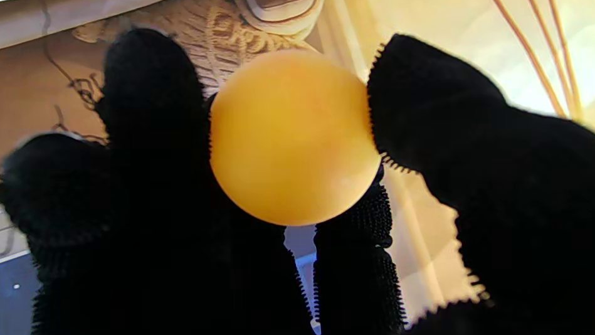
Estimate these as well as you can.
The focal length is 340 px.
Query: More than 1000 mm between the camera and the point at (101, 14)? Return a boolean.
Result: false
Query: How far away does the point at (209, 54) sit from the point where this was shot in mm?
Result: 456 mm
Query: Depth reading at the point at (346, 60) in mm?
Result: 496 mm
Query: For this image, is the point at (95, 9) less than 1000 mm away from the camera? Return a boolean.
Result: true
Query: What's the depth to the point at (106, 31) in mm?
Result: 429 mm
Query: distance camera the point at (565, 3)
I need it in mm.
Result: 601 mm
